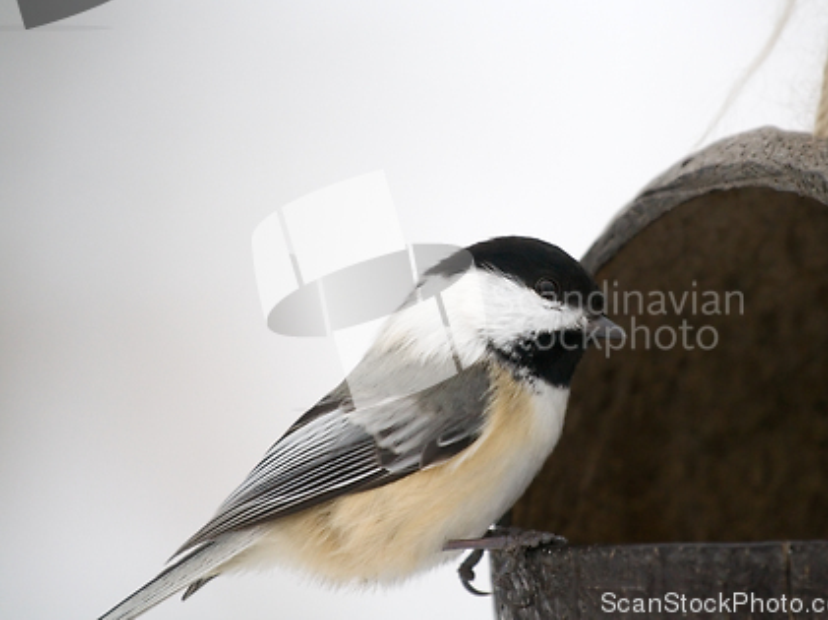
- how far away is the bird at <412, 434> from the camera in this shot
Give it in metres.
- 0.279m.
- Depth to the spot at pixel <650, 311>, please. Give it in metres.
- 0.363m.
- Relative to the camera, is the spot at pixel <388, 341> nearer than the spot at pixel <638, 414>? (Y/N)
- Y.
